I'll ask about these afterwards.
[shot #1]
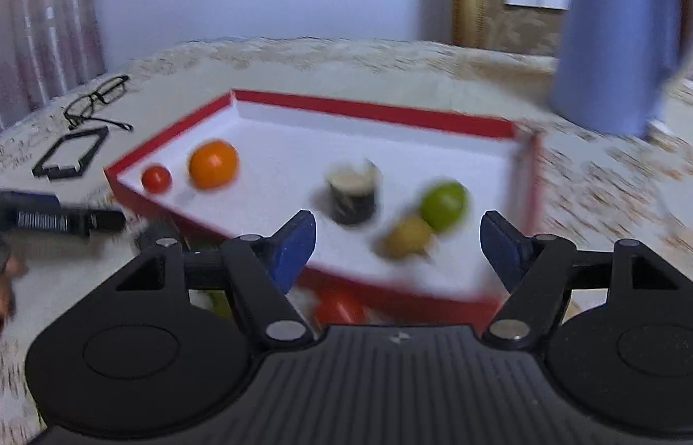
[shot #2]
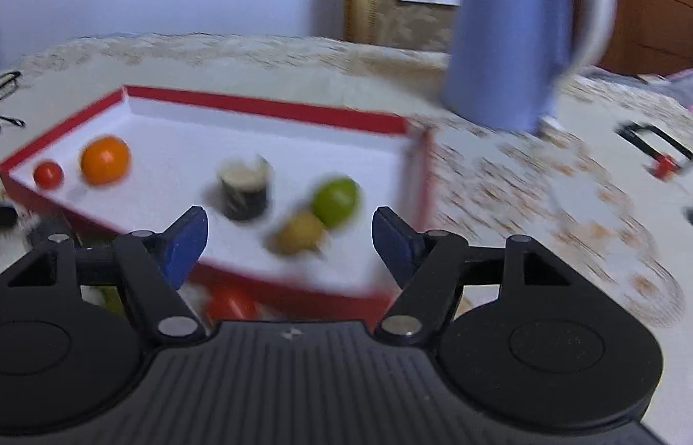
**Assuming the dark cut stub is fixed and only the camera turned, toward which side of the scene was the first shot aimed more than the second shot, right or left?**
Left.

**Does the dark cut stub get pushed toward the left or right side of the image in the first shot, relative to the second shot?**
Right.

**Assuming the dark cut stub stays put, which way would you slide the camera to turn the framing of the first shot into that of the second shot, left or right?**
Right.

